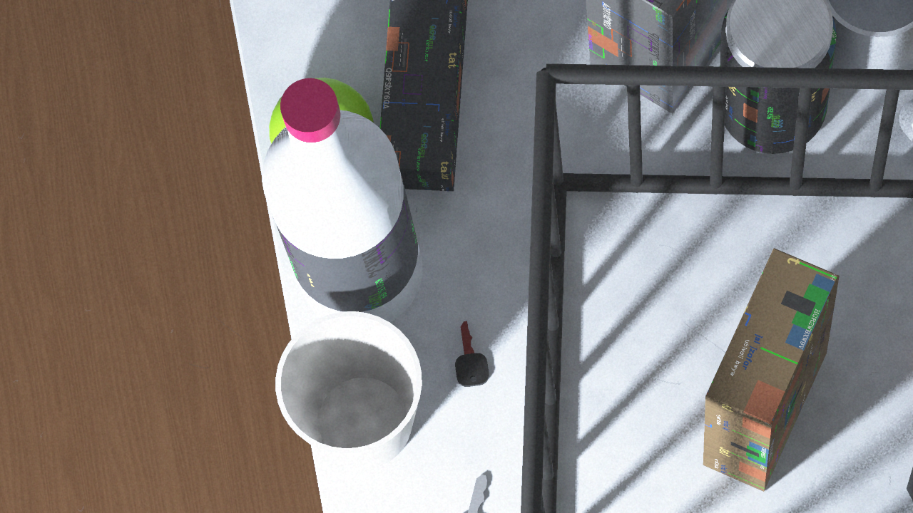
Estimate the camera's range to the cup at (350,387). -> 2.02 m
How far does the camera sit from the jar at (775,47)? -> 1.92 m
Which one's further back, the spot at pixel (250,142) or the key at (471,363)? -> The spot at pixel (250,142)
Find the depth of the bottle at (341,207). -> 1.84 m
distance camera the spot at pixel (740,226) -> 2.04 m
